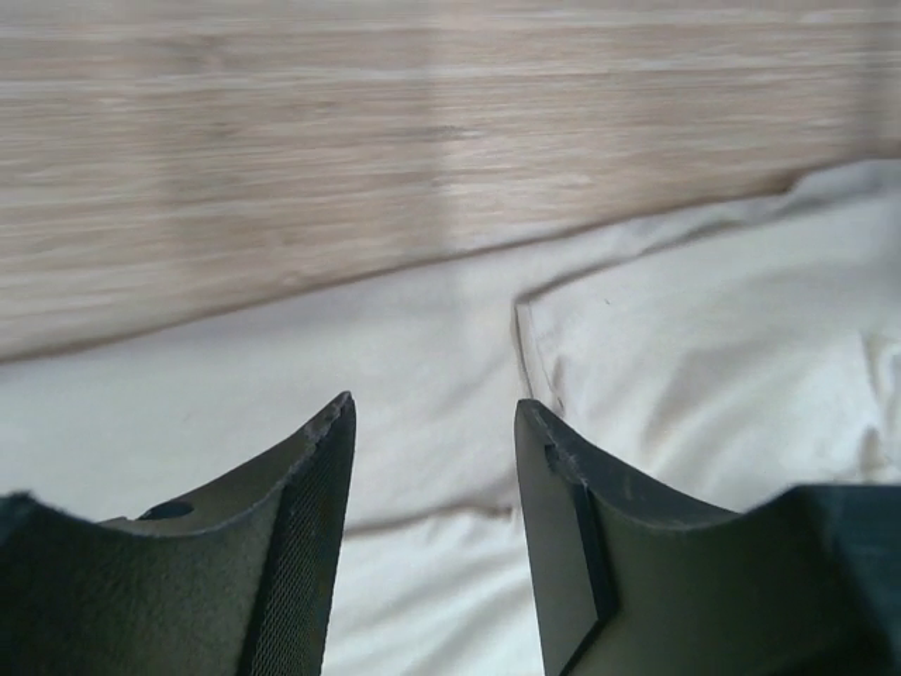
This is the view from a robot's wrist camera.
the cloth at (114, 428) left/right of gripper: left
distance from camera to the cloth at (114, 428) (cm): 21.1
